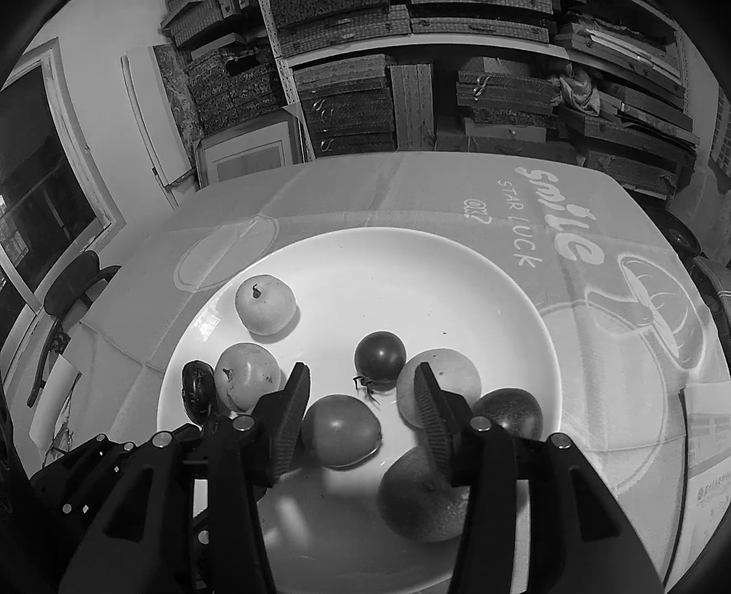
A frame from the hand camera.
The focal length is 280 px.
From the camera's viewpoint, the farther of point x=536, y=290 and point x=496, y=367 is point x=536, y=290.
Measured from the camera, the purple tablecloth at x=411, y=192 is 34.7 cm away.
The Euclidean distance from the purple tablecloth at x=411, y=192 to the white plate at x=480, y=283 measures 21.1 cm.
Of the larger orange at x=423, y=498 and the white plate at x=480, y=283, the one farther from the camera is the white plate.
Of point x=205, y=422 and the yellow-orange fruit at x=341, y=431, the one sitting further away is point x=205, y=422.
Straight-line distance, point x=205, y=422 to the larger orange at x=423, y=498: 13.0 cm.
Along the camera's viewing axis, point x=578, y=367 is 15.1 cm out.
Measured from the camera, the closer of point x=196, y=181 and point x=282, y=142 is point x=282, y=142.
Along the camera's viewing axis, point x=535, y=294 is 20.1 cm out.
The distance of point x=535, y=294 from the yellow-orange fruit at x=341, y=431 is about 18.7 cm.
